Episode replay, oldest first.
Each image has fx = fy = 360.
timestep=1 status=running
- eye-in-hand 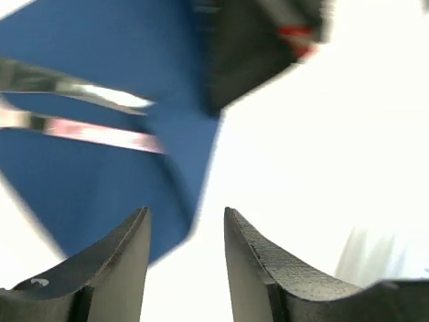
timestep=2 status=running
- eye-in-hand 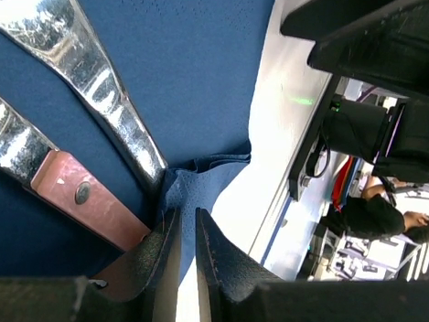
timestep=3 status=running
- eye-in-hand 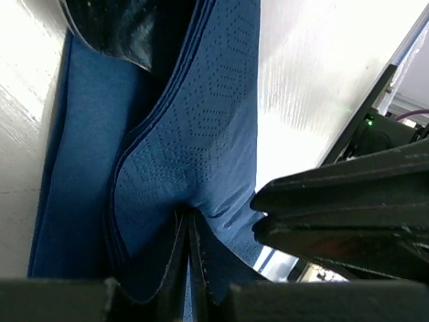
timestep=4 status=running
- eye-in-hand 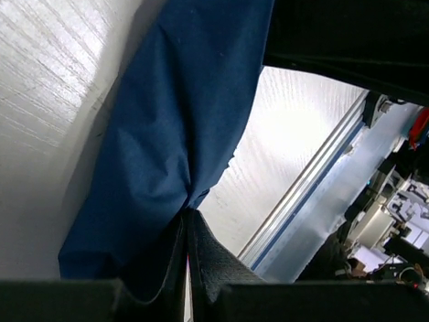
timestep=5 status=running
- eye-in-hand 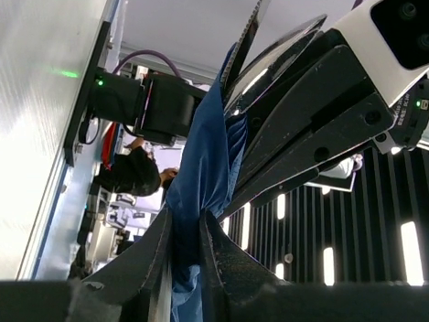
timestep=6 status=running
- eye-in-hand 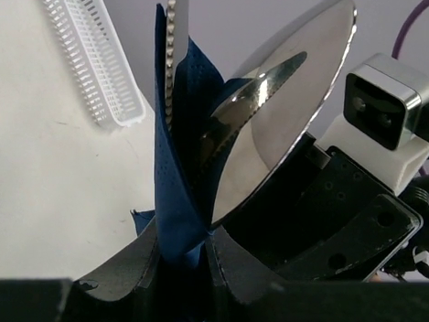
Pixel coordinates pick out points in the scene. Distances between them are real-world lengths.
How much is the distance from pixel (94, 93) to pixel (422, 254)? around 479 mm
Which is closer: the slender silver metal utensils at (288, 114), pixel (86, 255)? the slender silver metal utensils at (288, 114)
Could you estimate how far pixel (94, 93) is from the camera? around 556 mm
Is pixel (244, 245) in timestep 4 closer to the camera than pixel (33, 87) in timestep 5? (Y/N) N
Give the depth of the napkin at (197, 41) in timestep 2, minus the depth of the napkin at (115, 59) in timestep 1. -101 mm
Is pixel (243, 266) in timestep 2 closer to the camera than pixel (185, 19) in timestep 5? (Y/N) Y
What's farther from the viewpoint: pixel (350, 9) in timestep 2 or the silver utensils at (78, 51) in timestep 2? pixel (350, 9) in timestep 2
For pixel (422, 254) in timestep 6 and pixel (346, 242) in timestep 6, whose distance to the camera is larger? pixel (422, 254) in timestep 6
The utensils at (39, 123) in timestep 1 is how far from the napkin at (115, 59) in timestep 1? around 68 mm
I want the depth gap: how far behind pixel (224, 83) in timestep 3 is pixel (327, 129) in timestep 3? around 225 mm
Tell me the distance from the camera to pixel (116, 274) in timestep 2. around 77 mm
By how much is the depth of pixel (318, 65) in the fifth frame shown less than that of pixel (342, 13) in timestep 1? 107 mm
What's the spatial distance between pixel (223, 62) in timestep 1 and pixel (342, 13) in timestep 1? around 136 mm
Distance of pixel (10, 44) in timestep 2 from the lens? around 76 mm
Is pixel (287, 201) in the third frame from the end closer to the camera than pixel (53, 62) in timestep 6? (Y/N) Y
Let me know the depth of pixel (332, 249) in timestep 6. around 190 mm
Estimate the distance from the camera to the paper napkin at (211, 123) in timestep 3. around 130 mm
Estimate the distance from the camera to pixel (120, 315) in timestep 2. around 48 mm
